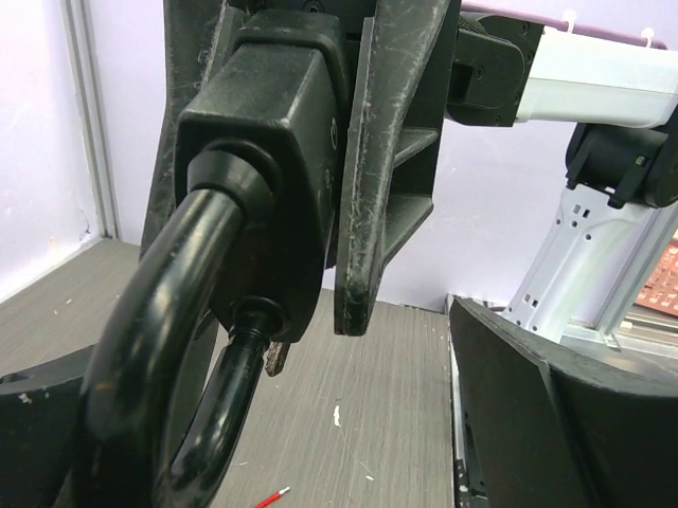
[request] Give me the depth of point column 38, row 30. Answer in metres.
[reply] I'd estimate 0.644 metres.
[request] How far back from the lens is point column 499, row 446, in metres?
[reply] Maybe 0.104 metres.
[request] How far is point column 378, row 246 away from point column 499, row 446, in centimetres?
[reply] The distance is about 6.7 centimetres.
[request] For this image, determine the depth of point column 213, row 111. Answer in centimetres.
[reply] 6.3 centimetres, roughly.
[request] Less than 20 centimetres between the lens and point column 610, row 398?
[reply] Yes.
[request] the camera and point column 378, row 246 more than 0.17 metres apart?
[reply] No.
